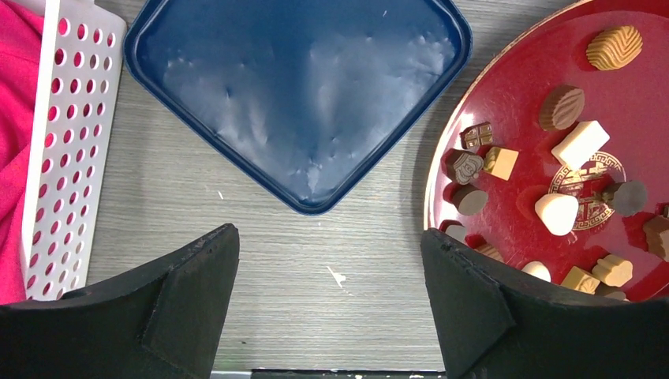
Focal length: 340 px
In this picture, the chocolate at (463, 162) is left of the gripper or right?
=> right
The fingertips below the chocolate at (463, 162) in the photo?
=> yes
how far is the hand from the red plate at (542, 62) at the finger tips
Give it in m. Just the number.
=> 0.227
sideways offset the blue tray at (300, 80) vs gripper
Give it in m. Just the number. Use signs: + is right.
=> -0.022
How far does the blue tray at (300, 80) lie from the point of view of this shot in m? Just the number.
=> 0.250
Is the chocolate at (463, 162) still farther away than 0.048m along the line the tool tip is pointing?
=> yes
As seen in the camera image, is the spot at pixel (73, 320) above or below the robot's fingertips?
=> below
